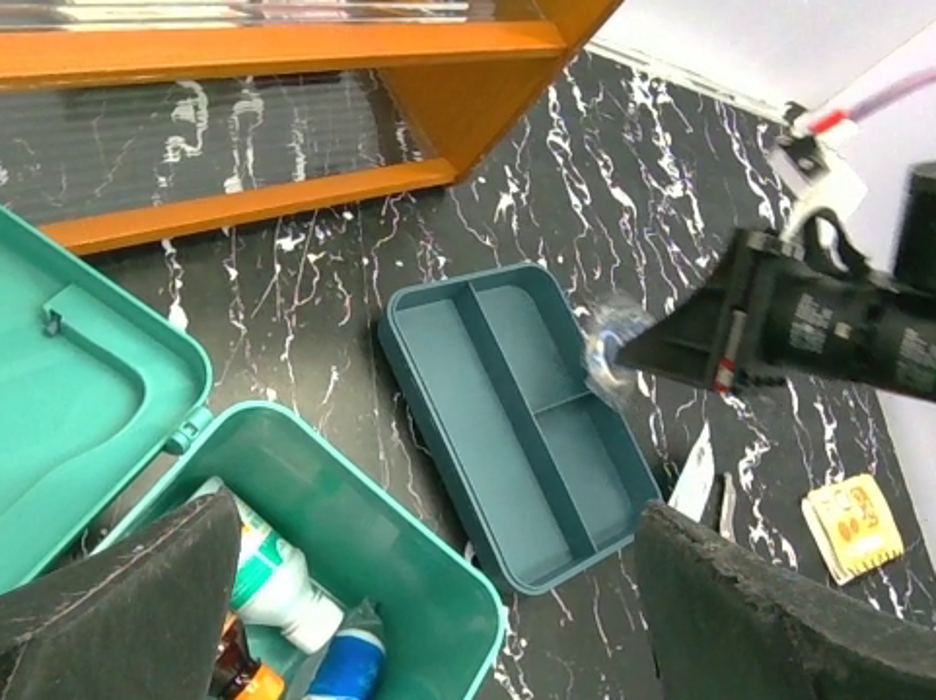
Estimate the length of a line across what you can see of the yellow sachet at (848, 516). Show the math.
Real span: about 8.5 cm
Opposite edges: (833, 482), (873, 571)
Span in the image = sqrt((873 - 833)^2 + (571 - 482)^2) = 98 px
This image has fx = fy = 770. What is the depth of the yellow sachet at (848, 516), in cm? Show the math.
Distance from the camera = focal length * real span / span in the image = 770 * 8.5 / 98 = 66.8 cm
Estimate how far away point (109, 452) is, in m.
0.302
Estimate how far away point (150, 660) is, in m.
0.108
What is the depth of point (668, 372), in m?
0.488
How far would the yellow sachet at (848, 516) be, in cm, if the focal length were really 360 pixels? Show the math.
Distance from the camera = focal length * real span / span in the image = 360 * 8.5 / 98 = 31.2 cm
